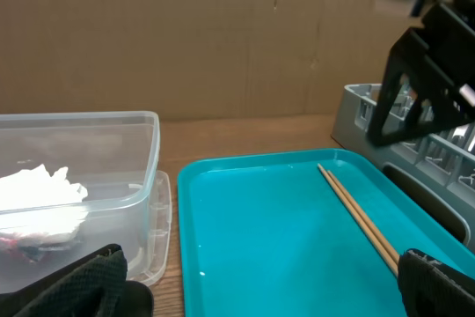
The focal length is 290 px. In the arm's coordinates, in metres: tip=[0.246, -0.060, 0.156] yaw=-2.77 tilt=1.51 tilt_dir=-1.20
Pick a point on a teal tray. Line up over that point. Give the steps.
Teal tray: at (281, 260)
Going straight down, the gripper lands: below the image
Offset right in the image ≈ 0.032 m
Offset up in the image ≈ 0.145 m
Image right, in the arm's axes = (cos(yaw), sin(yaw)) = (cos(-2.77), sin(-2.77)) = (-0.932, -0.363)
Image up, in the arm's axes = (-sin(yaw), cos(yaw)) = (0.363, -0.932)
Move = offset right · image right + offset up · image up = 0.032 · (-0.932, -0.363) + 0.145 · (0.363, -0.932) = (0.023, -0.147) m
Goal = tip + move = (0.246, -0.060) + (0.023, -0.147) = (0.269, -0.207) m
Distance to move = √(0.023² + (-0.147)²) = 0.149 m
Lined up before moving (within 0.02 m)? 0.149 ≥ 0.02, so no
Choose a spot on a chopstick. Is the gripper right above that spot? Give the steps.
Chopstick: at (381, 243)
Going straight down, the gripper lands: below the image
Offset right in the image ≈ 0.149 m
Offset up in the image ≈ 0.172 m
Image right, in the arm's axes = (cos(yaw), sin(yaw)) = (cos(-2.77), sin(-2.77)) = (-0.932, -0.363)
Image up, in the arm's axes = (-sin(yaw), cos(yaw)) = (0.363, -0.932)
Move = offset right · image right + offset up · image up = 0.149 · (-0.932, -0.363) + 0.172 · (0.363, -0.932) = (-0.076, -0.214) m
Goal = tip + move = (0.246, -0.060) + (-0.076, -0.214) = (0.170, -0.274) m
Distance to move = √((-0.076)² + (-0.214)²) = 0.227 m
Lined up (within 0.02 m)? 0.227 ≥ 0.02, so no
